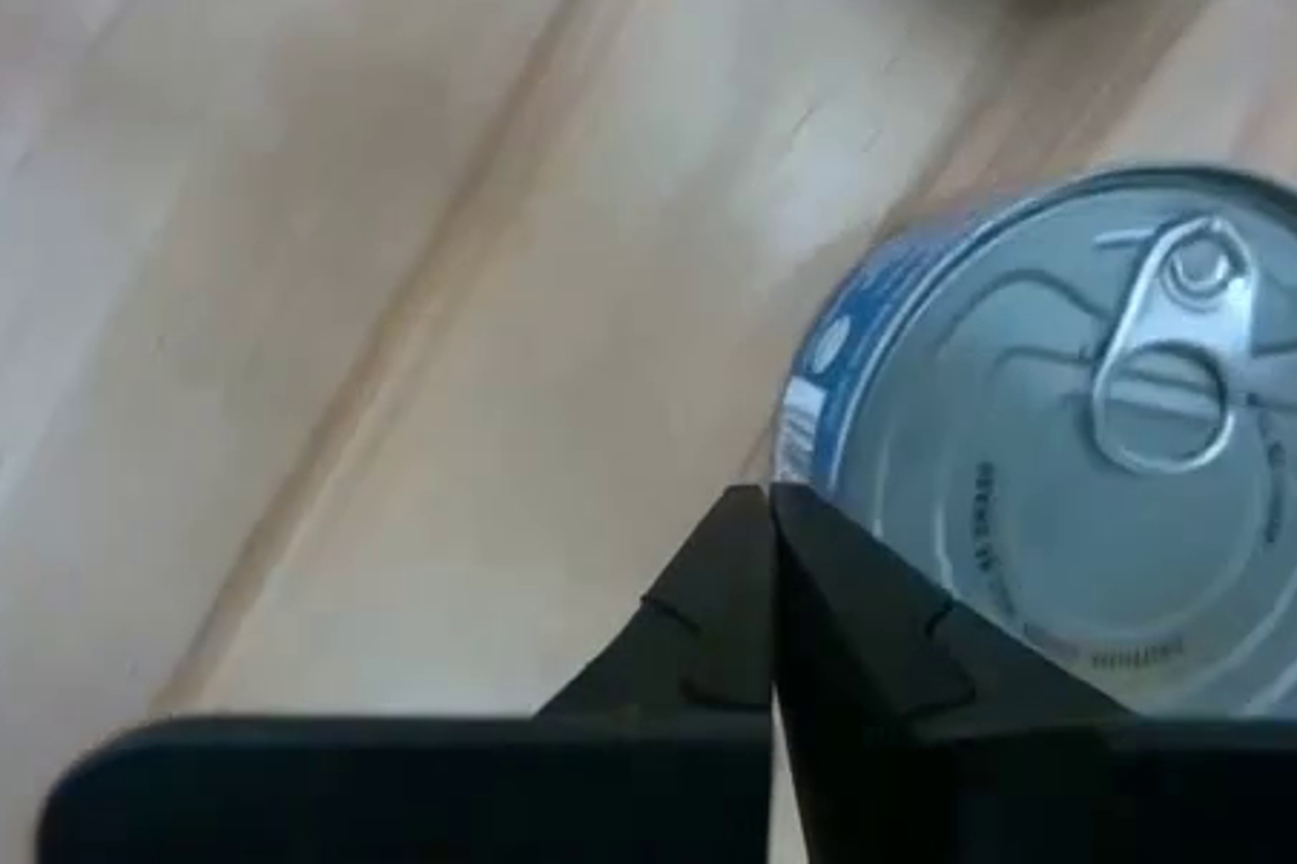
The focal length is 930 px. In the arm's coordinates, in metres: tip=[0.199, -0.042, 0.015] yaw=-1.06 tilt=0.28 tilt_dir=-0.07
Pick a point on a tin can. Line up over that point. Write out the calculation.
Tin can: at (1114, 406)
Going straight down, the gripper lands at: (722, 461)
Error right in the picture ≈ 0.043 m
Error up in the picture ≈ 0.013 m
Picture right, in the arm's axes = (cos(yaw), sin(yaw)) = (cos(-1.06), sin(-1.06)) = (0.489, -0.872)
Picture up, in the arm's axes = (-sin(yaw), cos(yaw)) = (0.872, 0.489)
Move = error right × picture right + error up × picture up = 0.043 × (0.489, -0.872) + 0.013 × (0.872, 0.489) = (0.032, -0.031) m
Target = tip + move = (0.199, -0.042) + (0.032, -0.031) = (0.231, -0.073) m
Distance to move = √(0.032² + (-0.031)²) = 0.045 m
Lined up already (within 0.02 m)? 0.045 ≥ 0.02, so no
